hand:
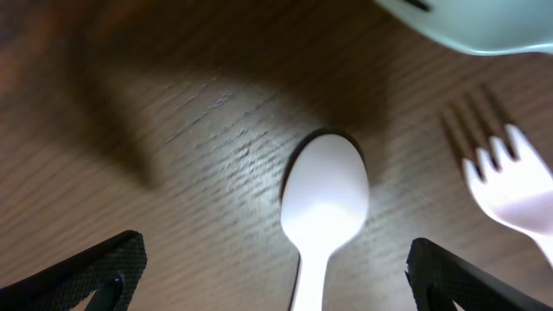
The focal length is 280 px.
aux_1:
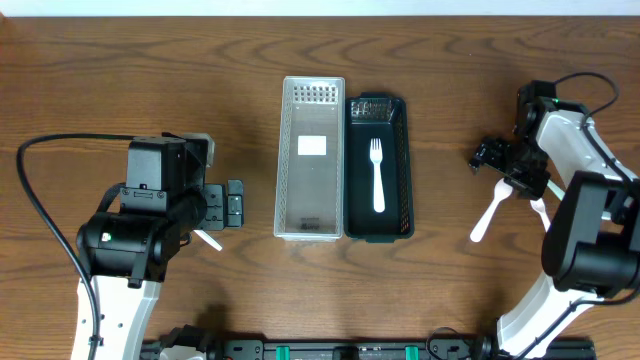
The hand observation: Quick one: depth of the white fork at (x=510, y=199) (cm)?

11.1 cm.

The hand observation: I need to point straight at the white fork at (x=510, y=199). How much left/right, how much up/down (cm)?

Right: 9.4 cm and up: 0.9 cm.

